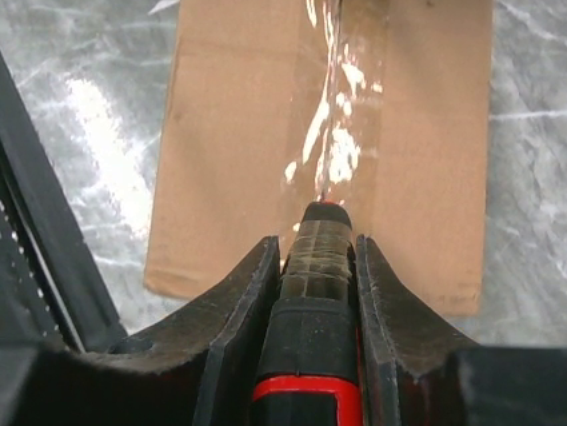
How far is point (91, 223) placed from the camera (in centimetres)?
36.4

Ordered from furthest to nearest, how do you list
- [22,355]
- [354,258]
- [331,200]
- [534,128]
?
[534,128], [331,200], [354,258], [22,355]

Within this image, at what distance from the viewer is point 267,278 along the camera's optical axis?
0.388 feet

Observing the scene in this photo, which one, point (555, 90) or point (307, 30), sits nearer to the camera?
point (307, 30)

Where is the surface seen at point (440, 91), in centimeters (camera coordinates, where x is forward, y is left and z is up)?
(25.7, -8.0, 6.2)

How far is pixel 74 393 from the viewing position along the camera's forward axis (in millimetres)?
42

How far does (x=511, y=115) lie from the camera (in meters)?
0.359

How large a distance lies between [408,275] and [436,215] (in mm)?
32

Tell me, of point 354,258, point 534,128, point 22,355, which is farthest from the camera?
point 534,128

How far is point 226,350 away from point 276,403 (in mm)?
22

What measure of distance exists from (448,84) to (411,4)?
47 mm

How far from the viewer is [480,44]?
258 mm

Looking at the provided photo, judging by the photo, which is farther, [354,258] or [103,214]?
[103,214]

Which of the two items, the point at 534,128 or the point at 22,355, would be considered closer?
the point at 22,355

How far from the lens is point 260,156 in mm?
257

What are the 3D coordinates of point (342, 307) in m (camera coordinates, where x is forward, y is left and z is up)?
(0.114, -0.013, -0.020)

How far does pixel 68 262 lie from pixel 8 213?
0.052m

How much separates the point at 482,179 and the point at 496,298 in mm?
132

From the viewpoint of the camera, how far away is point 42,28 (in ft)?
1.233

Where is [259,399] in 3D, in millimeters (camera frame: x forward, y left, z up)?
(96, 4, -33)

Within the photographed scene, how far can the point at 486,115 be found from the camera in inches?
10.04

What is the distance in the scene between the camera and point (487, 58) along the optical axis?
25.8cm
